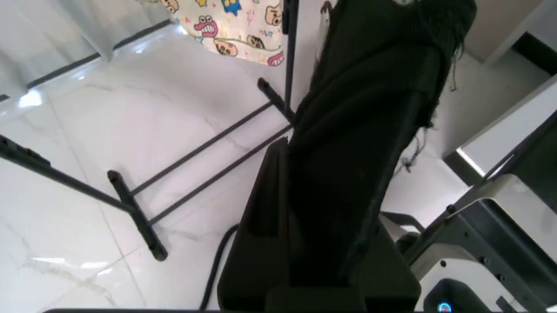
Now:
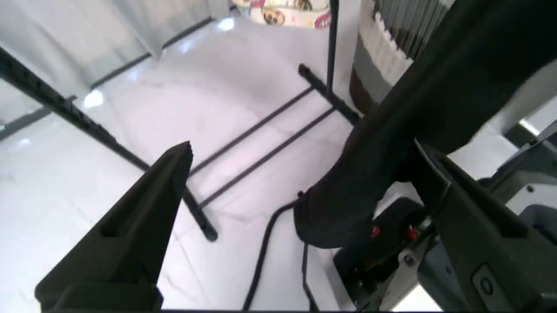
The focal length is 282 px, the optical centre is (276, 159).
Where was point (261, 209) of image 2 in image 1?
[214, 227]
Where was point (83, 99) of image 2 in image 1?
[17, 100]
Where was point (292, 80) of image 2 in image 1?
[251, 94]
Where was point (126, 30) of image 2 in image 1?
[72, 28]
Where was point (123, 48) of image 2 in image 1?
[67, 46]
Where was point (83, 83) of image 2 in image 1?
[17, 84]
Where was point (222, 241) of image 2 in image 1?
[171, 260]
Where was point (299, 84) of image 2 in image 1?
[258, 99]
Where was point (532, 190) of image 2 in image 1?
[444, 265]
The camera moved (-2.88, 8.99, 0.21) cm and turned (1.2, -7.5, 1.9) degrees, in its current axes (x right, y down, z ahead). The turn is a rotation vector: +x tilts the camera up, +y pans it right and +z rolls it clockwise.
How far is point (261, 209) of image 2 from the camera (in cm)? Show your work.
In image 1: (214, 227)
Lens distortion: small
Without the rotation = (214, 227) rotated by (-1.2, 7.5, -1.9) degrees = (254, 233)
Disparity in y = 233 - 209 = 24 px
Pixels from centre = 233 - 159 = 74 px
Depth = (focal length * move down - pixels from centre * move ahead) / disparity = (282 * 8.99 - 74 * 0.21) / 24 = (2535.18 - 15.54) / 24 = 2519.64 / 24 = 105.0 cm
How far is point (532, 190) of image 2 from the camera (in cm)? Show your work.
In image 1: (444, 265)
Lens distortion: small
Without the rotation = (444, 265) rotated by (-1.2, 7.5, -1.9) degrees = (504, 275)
Disparity in y = 275 - 190 = 85 px
Pixels from centre = 275 - 159 = 116 px
Depth = (focal length * move down - pixels from centre * move ahead) / disparity = (282 * 8.99 - 116 * 0.21) / 85 = (2535.18 - 24.36) / 85 = 2510.82 / 85 = 29.5 cm
